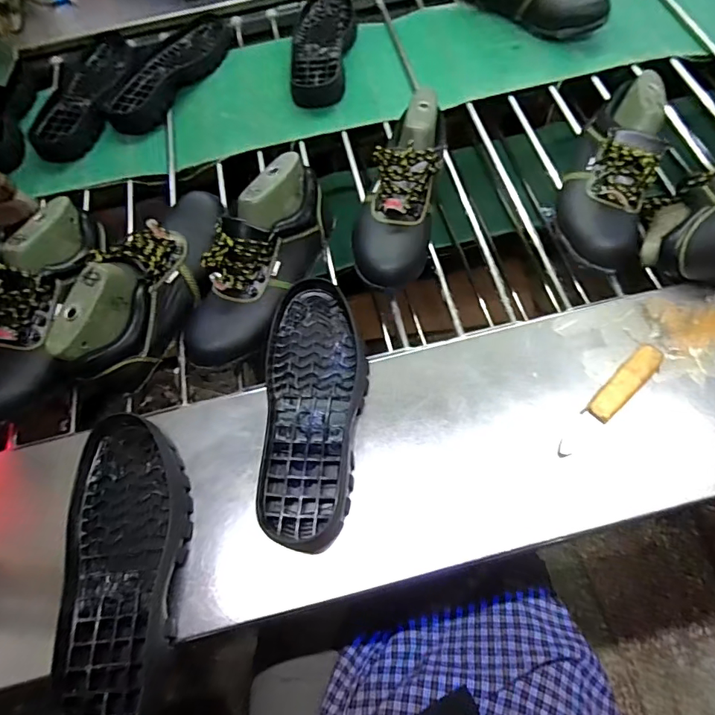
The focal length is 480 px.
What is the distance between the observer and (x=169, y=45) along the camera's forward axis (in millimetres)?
936

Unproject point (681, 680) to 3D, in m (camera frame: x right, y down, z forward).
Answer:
(0.679, 0.679, 0.942)

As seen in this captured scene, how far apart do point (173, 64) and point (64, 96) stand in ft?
0.64

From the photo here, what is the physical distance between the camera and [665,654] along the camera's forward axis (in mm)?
965

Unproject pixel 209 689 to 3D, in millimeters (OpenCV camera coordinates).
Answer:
(-313, 707, 981)

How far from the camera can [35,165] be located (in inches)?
31.82

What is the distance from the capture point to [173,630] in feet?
1.39

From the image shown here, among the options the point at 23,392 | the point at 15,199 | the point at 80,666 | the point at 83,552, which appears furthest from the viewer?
the point at 15,199

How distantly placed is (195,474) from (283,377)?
0.458 feet

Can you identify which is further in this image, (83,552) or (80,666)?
(83,552)

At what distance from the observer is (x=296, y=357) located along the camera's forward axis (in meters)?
0.56

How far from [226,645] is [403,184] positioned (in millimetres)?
992

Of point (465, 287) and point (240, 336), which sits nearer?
point (240, 336)

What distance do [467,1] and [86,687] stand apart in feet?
3.92

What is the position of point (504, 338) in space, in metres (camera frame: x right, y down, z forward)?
(0.170, -0.020, 0.546)

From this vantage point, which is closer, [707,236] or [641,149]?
[707,236]

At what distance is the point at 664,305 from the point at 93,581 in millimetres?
671

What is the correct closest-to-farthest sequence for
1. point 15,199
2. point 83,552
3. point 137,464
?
point 83,552
point 137,464
point 15,199

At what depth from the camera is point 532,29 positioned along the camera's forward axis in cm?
87.0

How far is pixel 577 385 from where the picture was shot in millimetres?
509

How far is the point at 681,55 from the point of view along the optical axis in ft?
2.65

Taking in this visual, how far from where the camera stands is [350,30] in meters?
0.91

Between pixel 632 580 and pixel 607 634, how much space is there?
131 mm
